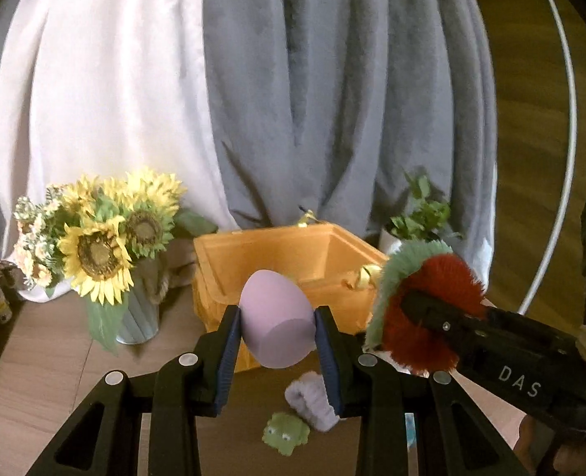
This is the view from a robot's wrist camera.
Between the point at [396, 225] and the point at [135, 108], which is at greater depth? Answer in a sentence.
The point at [396, 225], it's more distant.
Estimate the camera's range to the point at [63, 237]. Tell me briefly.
Close to 179 mm.
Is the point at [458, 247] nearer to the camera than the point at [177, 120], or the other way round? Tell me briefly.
The point at [177, 120].
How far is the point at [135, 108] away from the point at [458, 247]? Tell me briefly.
Straight line: 755 mm.
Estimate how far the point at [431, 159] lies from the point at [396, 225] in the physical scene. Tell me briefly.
Roughly 178 mm.
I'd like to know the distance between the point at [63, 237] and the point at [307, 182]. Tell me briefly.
Best guess: 437 mm.
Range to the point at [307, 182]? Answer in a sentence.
It's 512 mm away.
